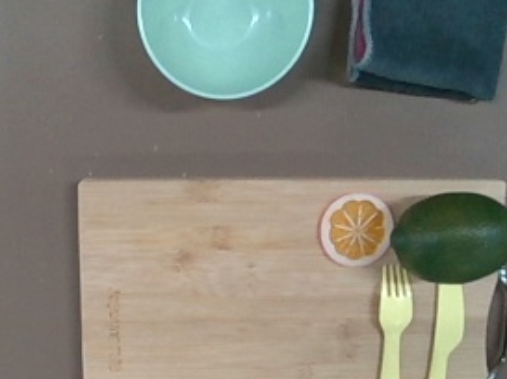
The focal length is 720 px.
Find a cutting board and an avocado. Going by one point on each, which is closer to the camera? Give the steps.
Cutting board: at (233, 342), depth ≈ 58.1 cm
Avocado: at (455, 236), depth ≈ 49.9 cm
Comparison: 49.9 < 58.1
Answer: avocado
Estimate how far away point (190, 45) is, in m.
0.532
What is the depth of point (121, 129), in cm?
56.1
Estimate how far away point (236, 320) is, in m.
0.577
